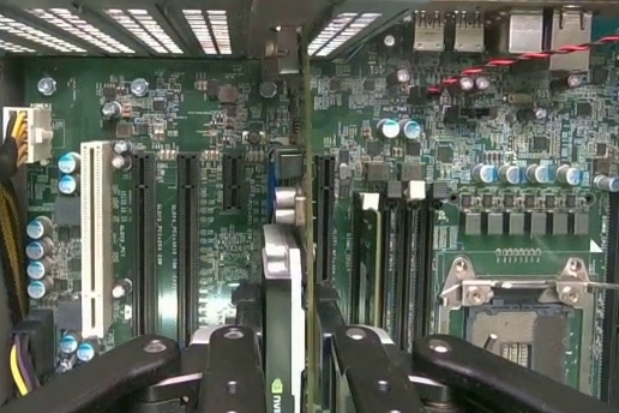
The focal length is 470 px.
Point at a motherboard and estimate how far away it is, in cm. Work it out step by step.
Position in the image: (461, 195)
Edge pixels: (28, 188), (608, 214)
Span in pixels = √((608 − 28)² + (214 − 188)²) = 581 px
Physical span ≈ 27.6 cm
Distance = focal length × physical span ÷ span in pixels = 470 × 27.6 ÷ 581 = 22.3 cm
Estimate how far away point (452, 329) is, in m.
0.224
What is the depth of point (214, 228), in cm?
22.0
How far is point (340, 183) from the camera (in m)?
0.221
